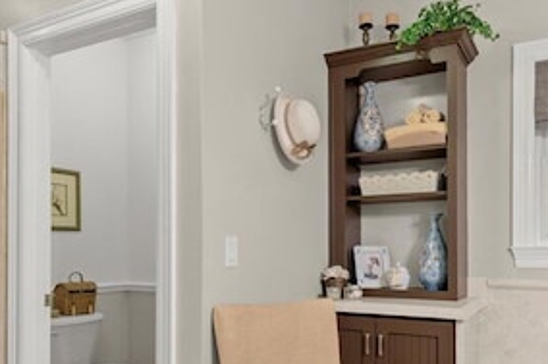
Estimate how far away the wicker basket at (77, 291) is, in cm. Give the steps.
Endpoints: (52, 294), (97, 294)
True span ≈ 30.3 cm
Span in the image = 97 - 52 = 45 px
Focal length ≈ 500 px
Depth = focal length * true span / span in the image = 500 * 30.3 / 45 = 336.7 cm
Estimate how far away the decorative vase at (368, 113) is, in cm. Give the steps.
Endpoints: (370, 81), (367, 153)
True span ≈ 37.0 cm
Span in the image = sqrt((370 - 367)^2 + (153 - 81)^2) = 72 px
Depth = focal length * true span / span in the image = 500 * 37.0 / 72 = 256.9 cm
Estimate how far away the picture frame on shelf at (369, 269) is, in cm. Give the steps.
Endpoints: (371, 245), (371, 289)
True span ≈ 23.3 cm
Span in the image = 289 - 245 = 44 px
Depth = focal length * true span / span in the image = 500 * 23.3 / 44 = 264.8 cm
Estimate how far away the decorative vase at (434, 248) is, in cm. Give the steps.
Endpoints: (433, 214), (432, 292)
True span ≈ 38.2 cm
Span in the image = sqrt((433 - 432)^2 + (292 - 214)^2) = 78 px
Depth = focal length * true span / span in the image = 500 * 38.2 / 78 = 244.9 cm
